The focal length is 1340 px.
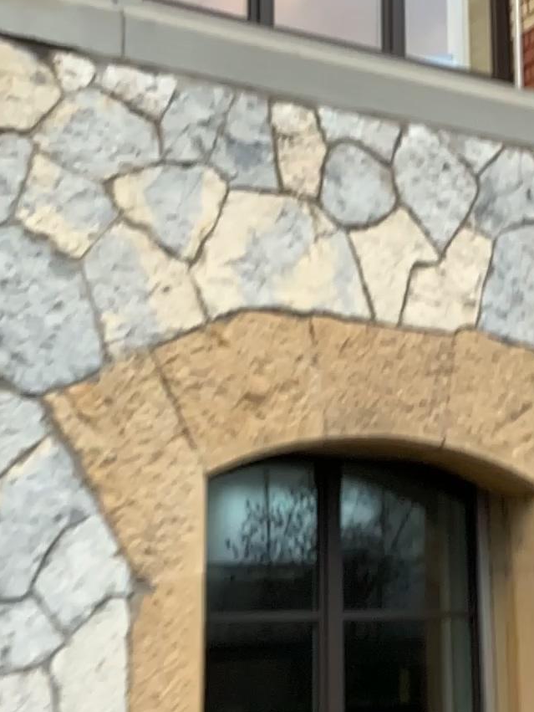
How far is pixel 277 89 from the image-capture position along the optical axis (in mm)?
4583

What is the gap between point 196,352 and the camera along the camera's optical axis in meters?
4.24

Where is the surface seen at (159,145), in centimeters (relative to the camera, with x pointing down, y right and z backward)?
(-68, -34, -434)

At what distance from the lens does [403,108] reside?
4796mm

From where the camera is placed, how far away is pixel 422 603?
16.2ft

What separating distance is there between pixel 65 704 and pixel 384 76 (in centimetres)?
240

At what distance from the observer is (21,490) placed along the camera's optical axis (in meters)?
3.93

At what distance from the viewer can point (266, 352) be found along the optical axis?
14.3 feet

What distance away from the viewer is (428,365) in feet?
15.1

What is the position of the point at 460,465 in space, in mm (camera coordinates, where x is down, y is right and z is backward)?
(387, 681, -4713)

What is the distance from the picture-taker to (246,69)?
14.9 ft

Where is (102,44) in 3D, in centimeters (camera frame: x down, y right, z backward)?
(-100, -52, -433)

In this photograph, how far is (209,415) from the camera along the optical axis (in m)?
4.23
